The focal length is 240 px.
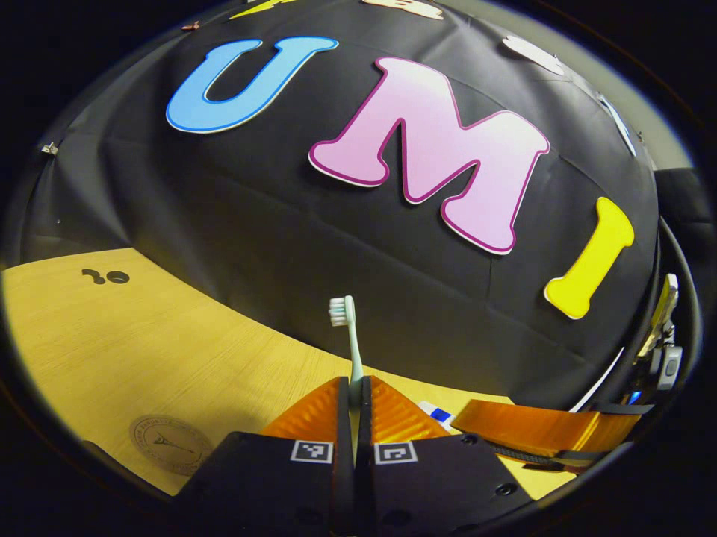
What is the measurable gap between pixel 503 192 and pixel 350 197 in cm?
26.6

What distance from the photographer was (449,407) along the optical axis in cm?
39.7

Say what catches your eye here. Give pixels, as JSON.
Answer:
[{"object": "round coaster", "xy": [170, 444]}, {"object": "bench", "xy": [128, 350]}, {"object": "toothpaste", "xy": [437, 413]}, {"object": "toothbrush", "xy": [355, 362]}]

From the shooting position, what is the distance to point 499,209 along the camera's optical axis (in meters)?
0.35

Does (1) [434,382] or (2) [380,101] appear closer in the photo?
(2) [380,101]

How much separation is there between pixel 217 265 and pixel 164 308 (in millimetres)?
149

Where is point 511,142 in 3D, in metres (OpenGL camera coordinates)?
(0.279, 0.263, -0.309)

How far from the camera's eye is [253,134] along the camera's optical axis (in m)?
0.32

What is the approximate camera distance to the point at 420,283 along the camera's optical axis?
15.72 inches

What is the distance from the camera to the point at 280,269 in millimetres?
401

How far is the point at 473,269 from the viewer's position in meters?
0.39

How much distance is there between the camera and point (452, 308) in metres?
0.41

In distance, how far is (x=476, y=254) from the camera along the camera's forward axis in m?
0.38

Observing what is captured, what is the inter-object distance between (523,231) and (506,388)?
49.9 centimetres

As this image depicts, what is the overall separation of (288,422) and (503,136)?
0.50 meters

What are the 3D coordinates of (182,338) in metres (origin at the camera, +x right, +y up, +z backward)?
(-0.291, -0.129, -0.300)

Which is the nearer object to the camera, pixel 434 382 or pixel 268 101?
pixel 268 101

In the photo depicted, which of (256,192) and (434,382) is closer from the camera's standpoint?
(256,192)
